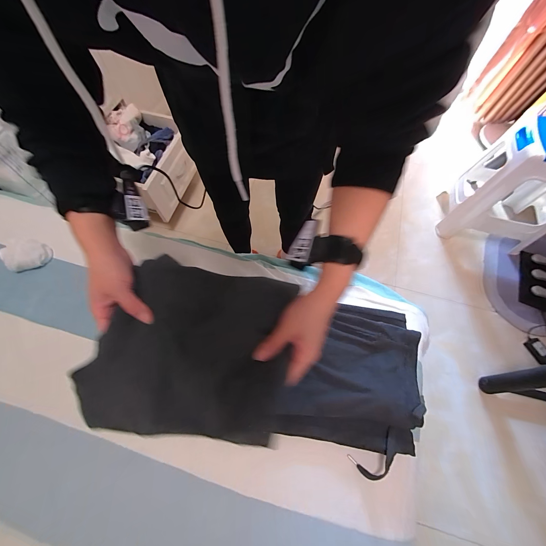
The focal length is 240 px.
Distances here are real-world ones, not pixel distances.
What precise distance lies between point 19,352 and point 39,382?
0.094 metres

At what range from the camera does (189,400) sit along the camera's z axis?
0.994ft

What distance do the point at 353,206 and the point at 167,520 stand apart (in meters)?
0.653

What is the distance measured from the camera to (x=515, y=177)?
3.019 ft

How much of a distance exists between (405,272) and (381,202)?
1.014m

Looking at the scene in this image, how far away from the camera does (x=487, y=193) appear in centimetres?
102.3

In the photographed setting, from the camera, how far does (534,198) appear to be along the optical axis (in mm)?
1223

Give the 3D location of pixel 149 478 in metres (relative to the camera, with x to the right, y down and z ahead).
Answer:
(-0.249, 0.416, 0.485)

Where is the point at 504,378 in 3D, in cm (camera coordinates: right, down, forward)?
(86.4, 39.3, 89.5)

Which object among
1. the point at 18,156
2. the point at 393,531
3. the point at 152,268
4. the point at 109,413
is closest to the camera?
the point at 109,413

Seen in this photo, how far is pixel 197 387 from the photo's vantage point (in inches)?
12.22

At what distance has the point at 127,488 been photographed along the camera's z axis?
0.455 m

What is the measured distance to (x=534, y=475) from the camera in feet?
2.716

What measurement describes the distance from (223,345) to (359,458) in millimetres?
329

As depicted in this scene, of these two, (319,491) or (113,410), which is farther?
(319,491)

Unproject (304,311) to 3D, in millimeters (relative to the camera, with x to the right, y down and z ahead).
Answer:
(39, 49, 303)

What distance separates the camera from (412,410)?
1.348 ft

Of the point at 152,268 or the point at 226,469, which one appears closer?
the point at 152,268

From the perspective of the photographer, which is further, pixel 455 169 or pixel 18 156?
pixel 455 169

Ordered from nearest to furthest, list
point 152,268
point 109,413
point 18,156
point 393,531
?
point 109,413, point 152,268, point 393,531, point 18,156

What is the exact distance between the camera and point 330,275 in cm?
30.7

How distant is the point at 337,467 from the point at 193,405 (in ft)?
0.987

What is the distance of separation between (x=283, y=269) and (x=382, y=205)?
1.128 ft
